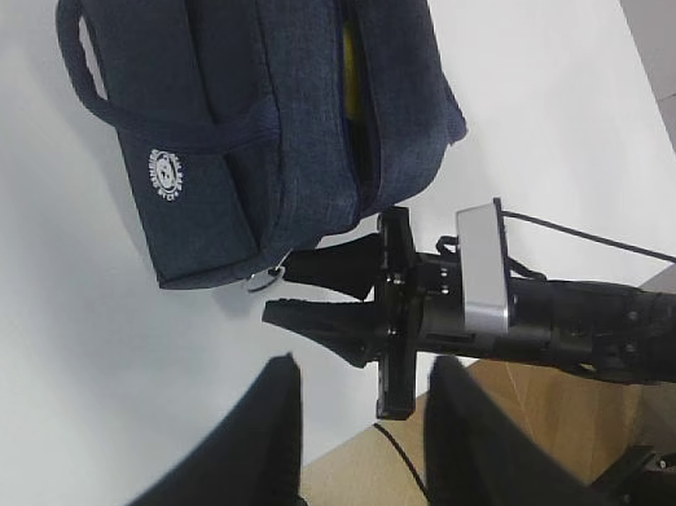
Q: Depth reading at the spot at pixel (123, 422)? In millimetres, please.
A: It's 416 millimeters away.
Q: Say the depth of the spot at pixel (557, 27). In millimetres, please.
A: 786 millimeters or so.
Q: Does the spot at pixel (286, 465) or the spot at pixel (306, 348) sit farther from the camera?
A: the spot at pixel (306, 348)
